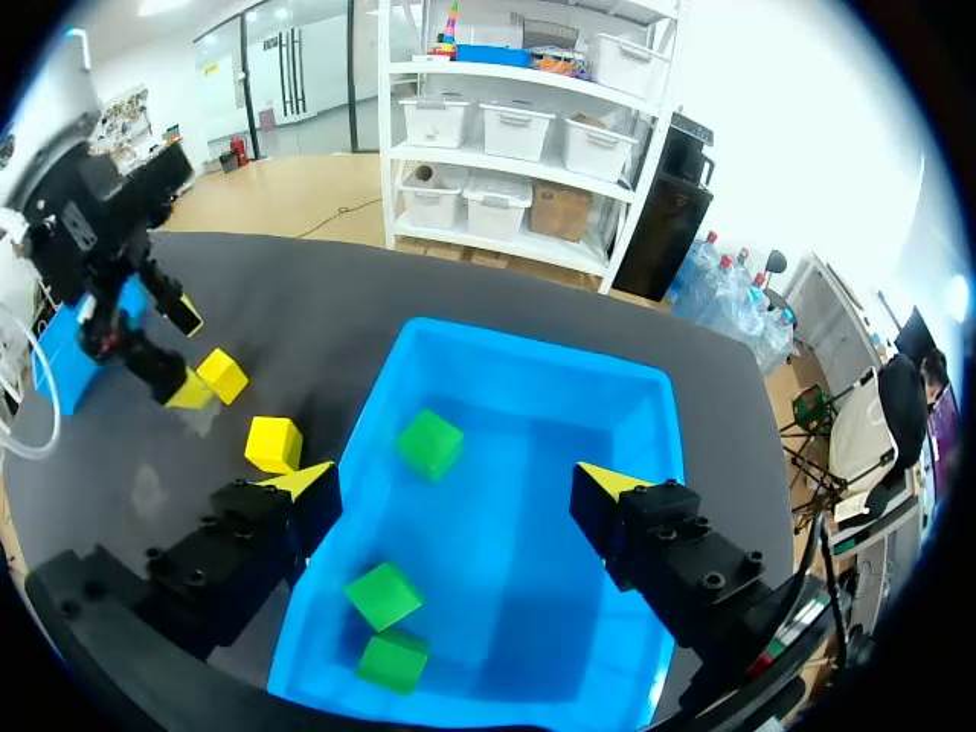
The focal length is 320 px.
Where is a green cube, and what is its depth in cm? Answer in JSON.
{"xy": [429, 443], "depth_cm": 18.2}
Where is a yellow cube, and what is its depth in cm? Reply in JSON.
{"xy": [221, 374], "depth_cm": 20.2}
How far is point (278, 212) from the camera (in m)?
1.818
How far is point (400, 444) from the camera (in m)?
0.181
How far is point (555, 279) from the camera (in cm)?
147.5
